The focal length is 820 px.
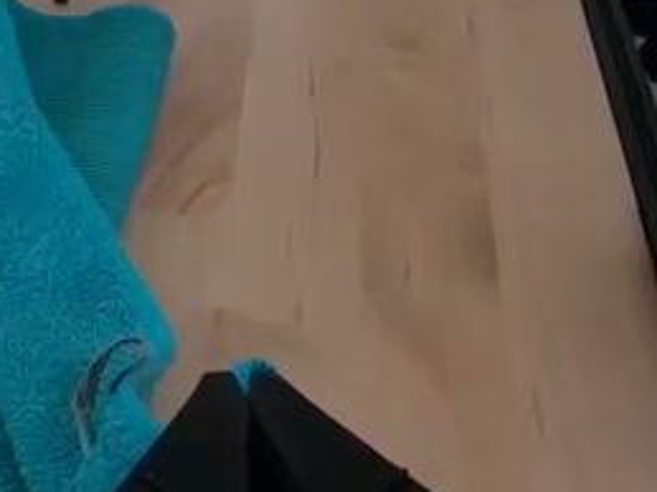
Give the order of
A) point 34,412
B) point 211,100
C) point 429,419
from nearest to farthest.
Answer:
point 34,412, point 429,419, point 211,100

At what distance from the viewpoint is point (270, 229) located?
27.7 cm

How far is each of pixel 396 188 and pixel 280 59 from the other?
3.16 inches

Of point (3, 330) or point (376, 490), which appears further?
point (3, 330)

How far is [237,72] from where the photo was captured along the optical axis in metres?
0.330

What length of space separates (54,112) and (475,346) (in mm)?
161

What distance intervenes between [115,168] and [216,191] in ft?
0.118

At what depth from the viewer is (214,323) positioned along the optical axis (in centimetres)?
24.6

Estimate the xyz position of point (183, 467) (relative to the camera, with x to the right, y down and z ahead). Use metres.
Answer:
(-0.013, 0.021, 0.074)

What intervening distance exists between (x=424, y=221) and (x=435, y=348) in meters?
0.054

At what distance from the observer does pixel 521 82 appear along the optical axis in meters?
0.375

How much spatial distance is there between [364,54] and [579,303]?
0.139 meters

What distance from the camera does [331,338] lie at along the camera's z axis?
0.255m

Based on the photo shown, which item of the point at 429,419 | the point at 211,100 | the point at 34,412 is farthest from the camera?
the point at 211,100

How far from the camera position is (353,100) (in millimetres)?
337

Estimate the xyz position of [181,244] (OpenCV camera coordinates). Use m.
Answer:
(-0.048, 0.000, 0.262)

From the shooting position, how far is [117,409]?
20.2cm

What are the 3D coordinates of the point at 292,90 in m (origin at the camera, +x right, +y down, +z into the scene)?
(-0.015, -0.062, 0.331)

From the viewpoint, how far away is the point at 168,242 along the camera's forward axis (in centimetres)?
26.2

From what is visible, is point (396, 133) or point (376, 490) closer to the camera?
point (376, 490)

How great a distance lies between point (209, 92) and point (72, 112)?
58 mm

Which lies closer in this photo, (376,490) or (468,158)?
(376,490)

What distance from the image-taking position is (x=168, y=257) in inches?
10.12
